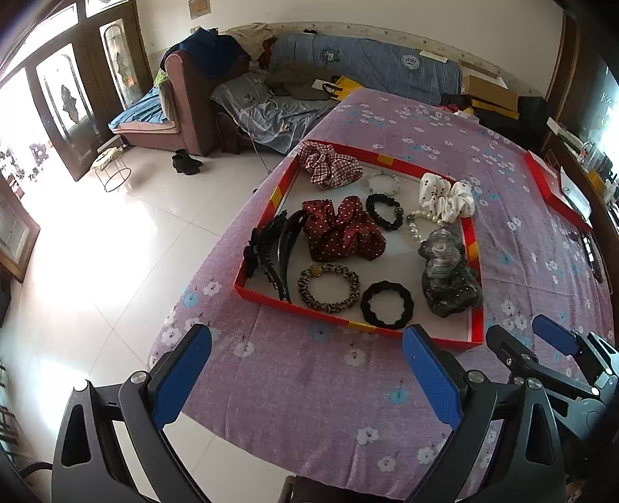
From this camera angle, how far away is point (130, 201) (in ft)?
4.874

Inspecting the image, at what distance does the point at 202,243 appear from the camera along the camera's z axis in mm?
1241

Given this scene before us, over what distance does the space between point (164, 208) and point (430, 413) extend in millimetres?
1737

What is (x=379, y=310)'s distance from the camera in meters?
0.232

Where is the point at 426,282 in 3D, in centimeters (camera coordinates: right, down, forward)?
(12.7, 2.5, 23.3)

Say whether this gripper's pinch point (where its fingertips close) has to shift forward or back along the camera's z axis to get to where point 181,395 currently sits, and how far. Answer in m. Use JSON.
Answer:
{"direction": "back", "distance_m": 0.059}

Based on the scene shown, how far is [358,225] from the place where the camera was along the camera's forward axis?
0.251 meters

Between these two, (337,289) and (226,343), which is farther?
(337,289)

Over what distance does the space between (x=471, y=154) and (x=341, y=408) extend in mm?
585

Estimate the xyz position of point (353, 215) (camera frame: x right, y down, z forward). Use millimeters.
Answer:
(51, -49, 263)

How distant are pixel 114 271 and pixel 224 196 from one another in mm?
892

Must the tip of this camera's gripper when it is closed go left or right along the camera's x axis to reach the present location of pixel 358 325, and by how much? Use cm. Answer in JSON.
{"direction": "right", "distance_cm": 4.6}

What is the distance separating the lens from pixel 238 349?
0.699ft

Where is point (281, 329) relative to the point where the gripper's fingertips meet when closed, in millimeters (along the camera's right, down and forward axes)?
(-26, 35, 96)

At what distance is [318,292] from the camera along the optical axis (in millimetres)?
241

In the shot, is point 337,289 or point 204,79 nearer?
point 337,289

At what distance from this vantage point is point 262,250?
0.231m

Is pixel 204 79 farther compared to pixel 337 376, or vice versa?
pixel 204 79

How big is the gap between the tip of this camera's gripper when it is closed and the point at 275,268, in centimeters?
11.2

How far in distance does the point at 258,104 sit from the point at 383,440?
1.683m

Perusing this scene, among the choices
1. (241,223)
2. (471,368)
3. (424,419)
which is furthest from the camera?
(241,223)

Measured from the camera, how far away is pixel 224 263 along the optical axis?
0.263 meters

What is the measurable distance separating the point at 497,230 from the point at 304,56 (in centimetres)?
180.4

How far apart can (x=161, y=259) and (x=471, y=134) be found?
1.539 m

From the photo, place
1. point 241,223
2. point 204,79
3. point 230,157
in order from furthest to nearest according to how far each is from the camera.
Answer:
point 230,157 → point 204,79 → point 241,223

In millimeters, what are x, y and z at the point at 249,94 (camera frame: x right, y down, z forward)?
(-399, -1113, 1304)

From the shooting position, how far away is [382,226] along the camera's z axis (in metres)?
0.287
